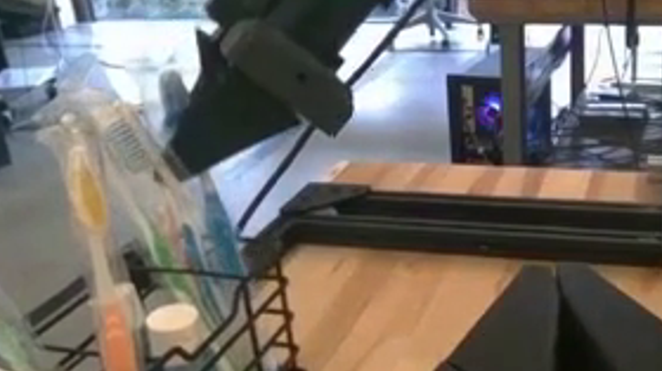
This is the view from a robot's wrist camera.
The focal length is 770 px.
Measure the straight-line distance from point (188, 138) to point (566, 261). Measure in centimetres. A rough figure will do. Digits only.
32

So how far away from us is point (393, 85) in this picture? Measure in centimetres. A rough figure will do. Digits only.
396

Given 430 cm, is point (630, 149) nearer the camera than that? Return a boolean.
True

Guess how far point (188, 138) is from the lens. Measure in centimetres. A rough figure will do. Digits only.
39

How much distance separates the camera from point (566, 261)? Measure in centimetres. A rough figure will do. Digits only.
57

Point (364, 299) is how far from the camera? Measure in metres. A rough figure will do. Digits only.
0.56

